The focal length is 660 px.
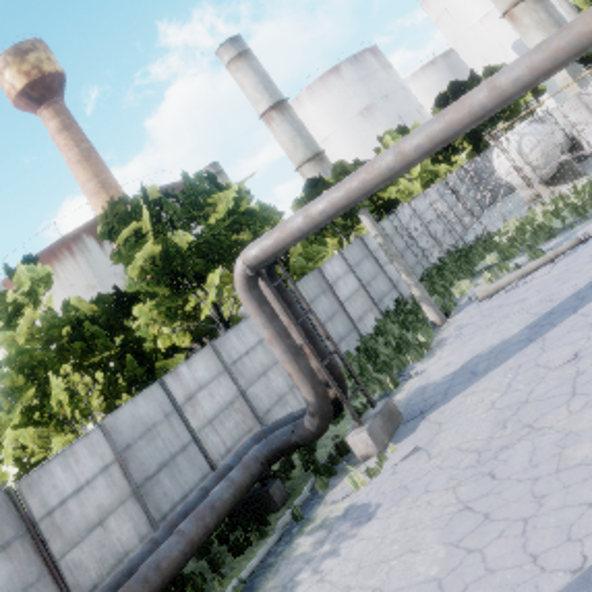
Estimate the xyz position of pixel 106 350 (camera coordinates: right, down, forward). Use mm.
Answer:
(-6095, 1725, 20737)

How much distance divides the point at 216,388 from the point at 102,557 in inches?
263

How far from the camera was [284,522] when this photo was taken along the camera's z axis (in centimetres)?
1507

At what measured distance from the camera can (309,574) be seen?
12.3 m

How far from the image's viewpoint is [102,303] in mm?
25923

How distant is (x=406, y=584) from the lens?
10.4 metres

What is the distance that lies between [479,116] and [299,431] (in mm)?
8205

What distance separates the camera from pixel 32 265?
84.5 feet

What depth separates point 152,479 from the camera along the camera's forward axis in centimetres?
1751

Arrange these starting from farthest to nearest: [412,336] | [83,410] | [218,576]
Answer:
[412,336]
[83,410]
[218,576]

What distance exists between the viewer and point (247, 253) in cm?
1564

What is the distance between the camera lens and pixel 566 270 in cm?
2197

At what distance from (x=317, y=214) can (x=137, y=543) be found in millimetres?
8876

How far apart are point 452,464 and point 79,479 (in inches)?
322

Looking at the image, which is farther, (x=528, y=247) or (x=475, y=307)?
(x=528, y=247)

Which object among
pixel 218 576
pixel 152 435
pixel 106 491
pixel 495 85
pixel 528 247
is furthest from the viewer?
pixel 528 247

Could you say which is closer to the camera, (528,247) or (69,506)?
(69,506)

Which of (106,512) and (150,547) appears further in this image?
(106,512)

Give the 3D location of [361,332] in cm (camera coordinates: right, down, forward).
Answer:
(242, 134, 2963)

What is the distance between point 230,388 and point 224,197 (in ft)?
24.7

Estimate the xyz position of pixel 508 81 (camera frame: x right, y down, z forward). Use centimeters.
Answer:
(363, -386, 1235)

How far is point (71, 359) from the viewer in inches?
804

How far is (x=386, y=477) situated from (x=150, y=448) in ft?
21.4
